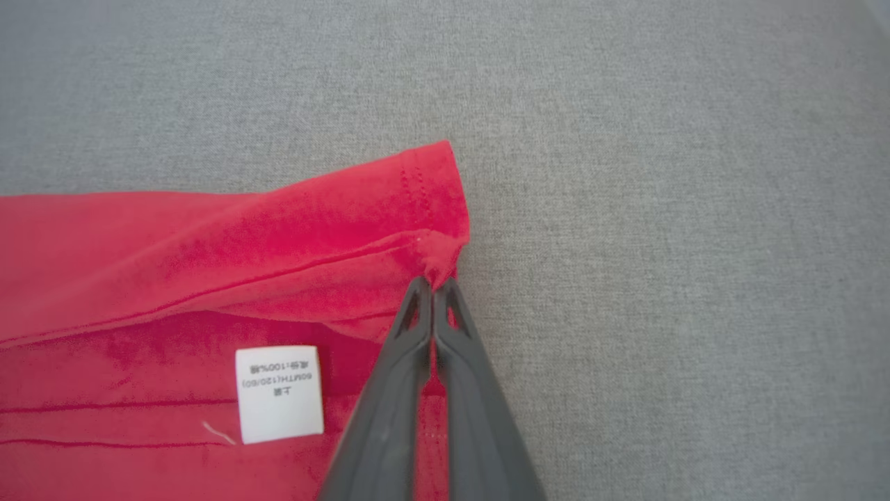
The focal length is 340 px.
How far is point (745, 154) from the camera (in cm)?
15.5
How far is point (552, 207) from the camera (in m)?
0.144
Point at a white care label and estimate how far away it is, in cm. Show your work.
Position in the image: (276, 369)
Endpoints: (275, 346), (282, 437)
Size in the image = √((282 - 275)² + (437 - 346)²) = 91 px
True size ≈ 3.0 cm
Depth = focal length · true size / size in the image = 340 · 3.0 / 91 = 11.2 cm
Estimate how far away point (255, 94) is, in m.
0.168
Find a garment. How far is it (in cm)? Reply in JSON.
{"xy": [115, 331], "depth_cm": 12.3}
